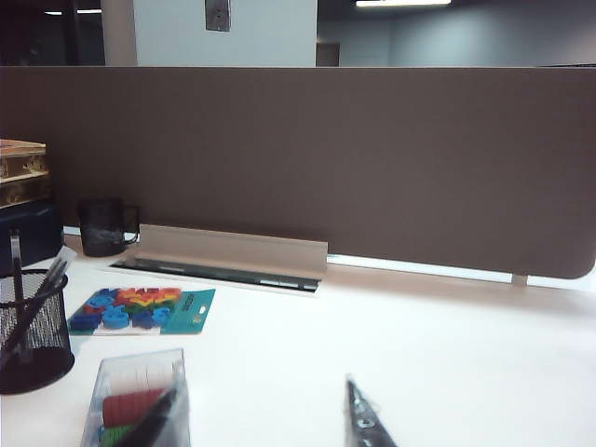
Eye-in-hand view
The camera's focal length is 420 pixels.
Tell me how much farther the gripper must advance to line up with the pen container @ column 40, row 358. The approach-axis offset between the TCP and the pen container @ column 40, row 358 is 0.220 m.
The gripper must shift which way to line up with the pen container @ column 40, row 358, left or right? For alignment with the pen container @ column 40, row 358, the direction of travel is left.
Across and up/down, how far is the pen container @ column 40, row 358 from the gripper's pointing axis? To line the gripper up with the pen container @ column 40, row 358 in its own frame, it should move 0.256 m left and 0.253 m down.
